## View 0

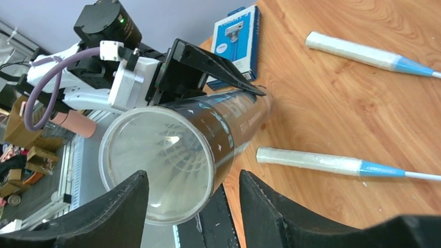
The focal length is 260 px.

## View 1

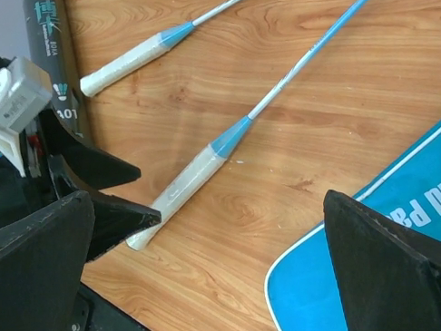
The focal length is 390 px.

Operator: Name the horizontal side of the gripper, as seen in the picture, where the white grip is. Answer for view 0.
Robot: right
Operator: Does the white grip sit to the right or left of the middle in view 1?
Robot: left
